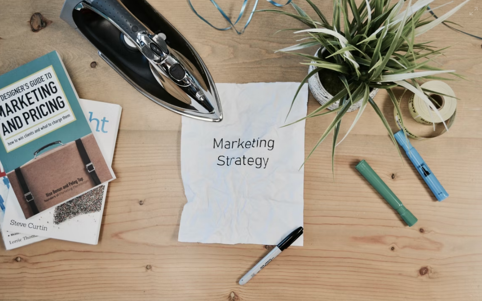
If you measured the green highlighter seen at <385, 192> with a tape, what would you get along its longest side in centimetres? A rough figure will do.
13 cm.
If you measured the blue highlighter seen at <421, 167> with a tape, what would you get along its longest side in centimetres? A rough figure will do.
13 cm.
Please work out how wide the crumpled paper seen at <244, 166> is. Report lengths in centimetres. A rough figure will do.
21 cm.
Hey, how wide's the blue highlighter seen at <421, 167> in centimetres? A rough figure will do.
2 cm.
